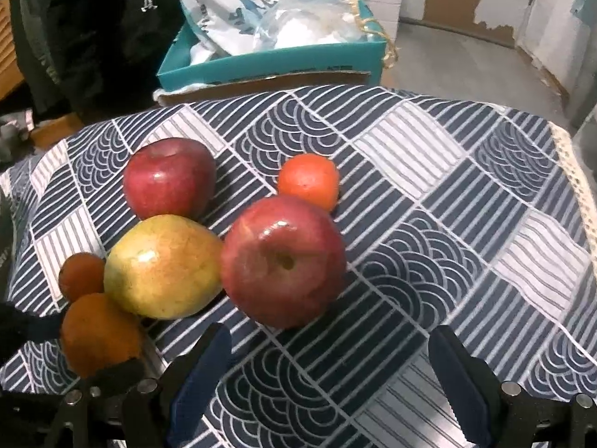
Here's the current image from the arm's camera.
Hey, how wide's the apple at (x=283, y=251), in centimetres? ~6.5 centimetres
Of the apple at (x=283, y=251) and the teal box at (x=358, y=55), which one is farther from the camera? The teal box
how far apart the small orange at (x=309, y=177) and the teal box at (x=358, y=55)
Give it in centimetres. ~29.9 centimetres
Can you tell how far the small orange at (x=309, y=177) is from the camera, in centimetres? ~17.7 centimetres
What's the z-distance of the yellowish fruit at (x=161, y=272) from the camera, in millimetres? ~135 millimetres
